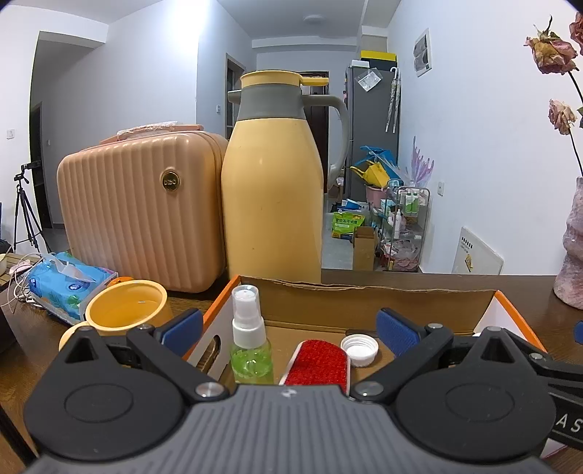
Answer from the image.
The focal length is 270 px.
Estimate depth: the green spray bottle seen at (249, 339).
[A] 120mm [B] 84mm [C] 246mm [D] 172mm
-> [D] 172mm
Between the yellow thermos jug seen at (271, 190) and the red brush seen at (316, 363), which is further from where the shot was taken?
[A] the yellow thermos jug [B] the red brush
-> [A] the yellow thermos jug
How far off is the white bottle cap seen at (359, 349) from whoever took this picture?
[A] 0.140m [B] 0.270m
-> [B] 0.270m
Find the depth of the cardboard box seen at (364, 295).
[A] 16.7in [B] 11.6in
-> [B] 11.6in
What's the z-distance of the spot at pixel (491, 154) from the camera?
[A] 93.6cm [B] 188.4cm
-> [A] 93.6cm
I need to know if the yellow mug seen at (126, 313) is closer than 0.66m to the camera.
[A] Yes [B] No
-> [A] Yes
